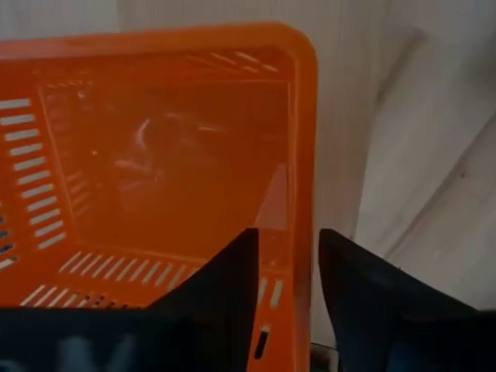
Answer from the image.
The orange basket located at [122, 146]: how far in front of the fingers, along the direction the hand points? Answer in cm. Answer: 15.8 centimeters
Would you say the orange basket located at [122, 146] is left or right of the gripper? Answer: left
